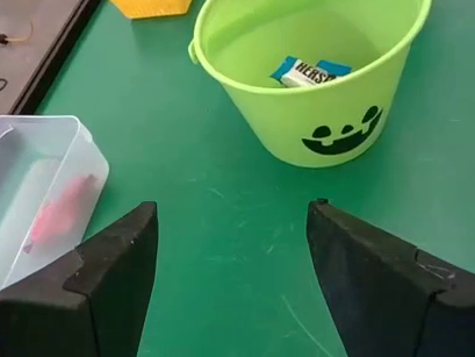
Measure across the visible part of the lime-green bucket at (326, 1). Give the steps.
Actual size ≈ 14.3 cm
Edge pixels: (206, 0), (399, 76)
Size in the image = √((399 - 206)² + (76 - 0)²) = 207 px
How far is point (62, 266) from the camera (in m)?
0.07
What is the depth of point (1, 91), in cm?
217.1
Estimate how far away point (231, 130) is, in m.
0.36
